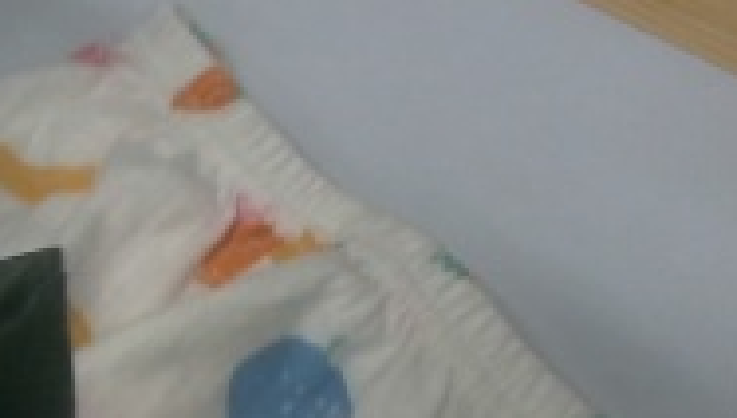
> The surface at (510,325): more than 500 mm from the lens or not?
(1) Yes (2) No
(2) No
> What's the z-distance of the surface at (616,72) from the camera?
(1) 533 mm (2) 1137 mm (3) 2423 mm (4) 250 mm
(4) 250 mm
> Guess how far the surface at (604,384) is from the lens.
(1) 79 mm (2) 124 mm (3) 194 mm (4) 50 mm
(3) 194 mm
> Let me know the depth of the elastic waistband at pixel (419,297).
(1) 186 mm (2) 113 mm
(1) 186 mm
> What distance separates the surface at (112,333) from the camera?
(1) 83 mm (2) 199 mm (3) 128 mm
(2) 199 mm
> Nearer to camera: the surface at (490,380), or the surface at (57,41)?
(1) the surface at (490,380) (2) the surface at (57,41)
(1) the surface at (490,380)
